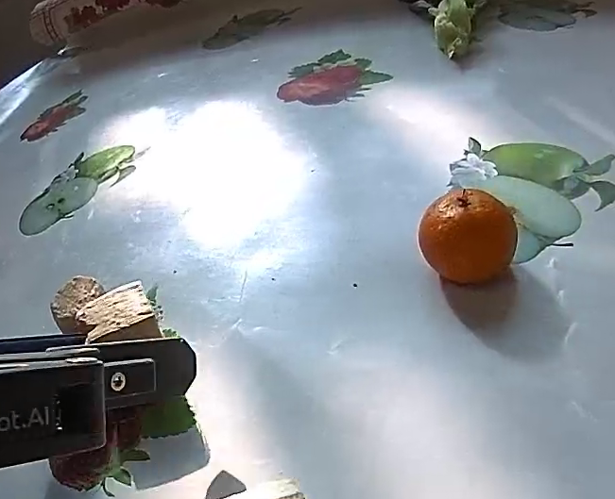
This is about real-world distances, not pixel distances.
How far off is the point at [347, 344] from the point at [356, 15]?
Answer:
37.3 cm
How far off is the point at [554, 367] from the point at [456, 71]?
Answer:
23.4 cm
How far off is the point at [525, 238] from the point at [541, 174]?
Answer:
4.7 cm
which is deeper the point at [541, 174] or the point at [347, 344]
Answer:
the point at [541, 174]
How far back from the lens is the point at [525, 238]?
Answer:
22.3 cm
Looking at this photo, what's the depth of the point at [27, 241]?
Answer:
32.7 cm
